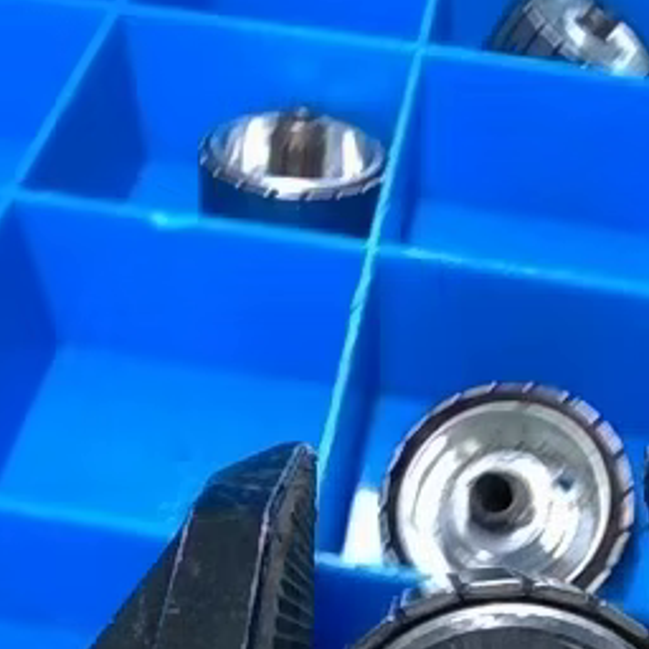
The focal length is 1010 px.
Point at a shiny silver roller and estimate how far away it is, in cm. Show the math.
Position in the image: (297, 166)
Opposite edges: (200, 151), (381, 179)
Apparent size = sqrt((381 - 200)^2 + (179 - 151)^2) = 183 px
Actual size: about 3.1 cm
Depth = focal length * actual size / apparent size = 1010 * 3.1 / 183 = 17.1 cm
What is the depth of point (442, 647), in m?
0.08
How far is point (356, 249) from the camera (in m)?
0.14
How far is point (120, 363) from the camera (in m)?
0.17
